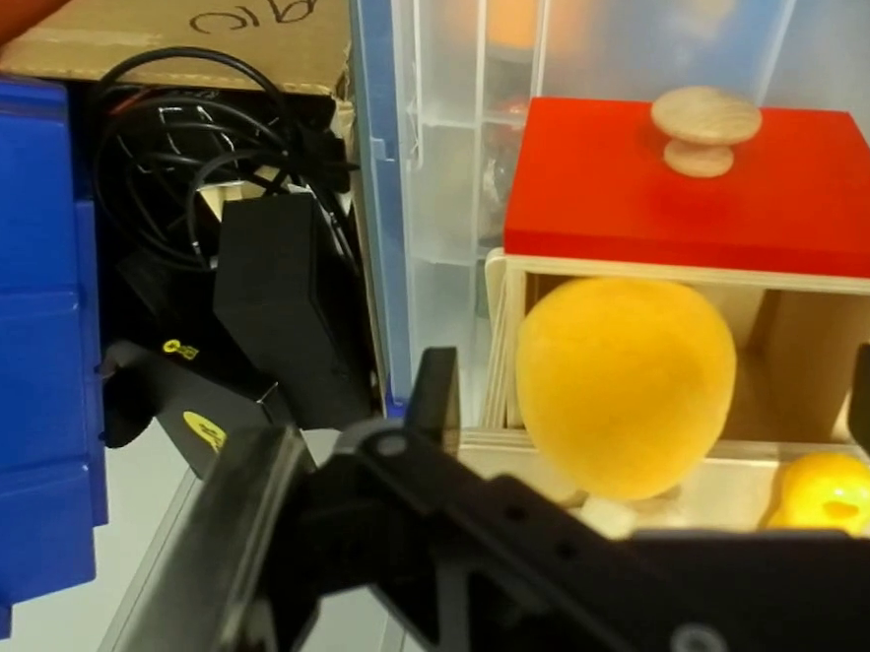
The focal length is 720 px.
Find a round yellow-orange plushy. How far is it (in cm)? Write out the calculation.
Position in the image: (624, 338)
Opposite edges: (625, 279), (625, 498)
Apparent size = 498 − 279 = 219 px
Physical size ≈ 6.5 cm
Distance = focal length × physical size ÷ apparent size = 720 × 6.5 ÷ 219 = 21.4 cm
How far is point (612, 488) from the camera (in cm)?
21.2
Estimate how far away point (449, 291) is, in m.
0.36
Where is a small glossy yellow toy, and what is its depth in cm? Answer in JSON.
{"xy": [830, 488], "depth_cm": 21.4}
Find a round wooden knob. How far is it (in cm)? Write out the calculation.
Position in the image: (707, 118)
Opposite edges: (664, 132), (756, 132)
Apparent size = 756 − 664 = 92 px
Physical size ≈ 2.6 cm
Distance = focal length × physical size ÷ apparent size = 720 × 2.6 ÷ 92 = 20.3 cm
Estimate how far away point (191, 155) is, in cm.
45.2
